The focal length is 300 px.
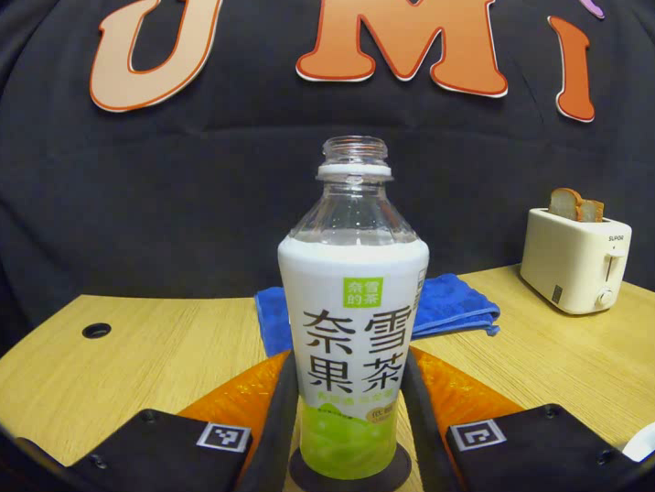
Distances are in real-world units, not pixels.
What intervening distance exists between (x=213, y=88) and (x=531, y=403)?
2.086 ft

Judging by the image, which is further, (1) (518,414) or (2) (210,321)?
(2) (210,321)

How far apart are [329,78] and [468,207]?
36.2cm

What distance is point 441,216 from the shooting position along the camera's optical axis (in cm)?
50.5

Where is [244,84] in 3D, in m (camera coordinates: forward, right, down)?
(0.369, -0.131, -0.273)

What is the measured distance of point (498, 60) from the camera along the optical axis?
365 millimetres

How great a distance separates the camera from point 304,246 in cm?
9.5

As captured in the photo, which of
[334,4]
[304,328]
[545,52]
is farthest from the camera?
[545,52]

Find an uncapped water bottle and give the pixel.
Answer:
[352, 348]

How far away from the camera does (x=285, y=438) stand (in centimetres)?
8.4

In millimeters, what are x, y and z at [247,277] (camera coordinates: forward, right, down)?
(511, -144, 65)

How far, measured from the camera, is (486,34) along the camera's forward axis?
0.34 m

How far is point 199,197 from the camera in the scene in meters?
0.44

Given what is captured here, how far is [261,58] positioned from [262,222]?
30.2 cm

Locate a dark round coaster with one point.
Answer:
(351, 487)

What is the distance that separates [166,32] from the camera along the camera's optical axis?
307 millimetres

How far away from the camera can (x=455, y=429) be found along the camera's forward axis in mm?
64

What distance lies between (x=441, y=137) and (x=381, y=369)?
1.495ft

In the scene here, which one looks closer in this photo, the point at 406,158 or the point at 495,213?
the point at 406,158
